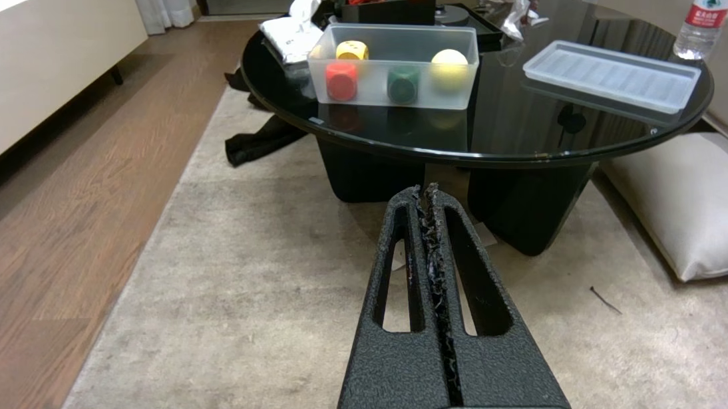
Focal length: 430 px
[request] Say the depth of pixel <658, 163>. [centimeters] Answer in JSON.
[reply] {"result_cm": 104.9}
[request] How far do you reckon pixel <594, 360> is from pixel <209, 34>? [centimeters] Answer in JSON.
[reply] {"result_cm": 224.8}
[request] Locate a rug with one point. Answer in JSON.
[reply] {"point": [233, 297]}
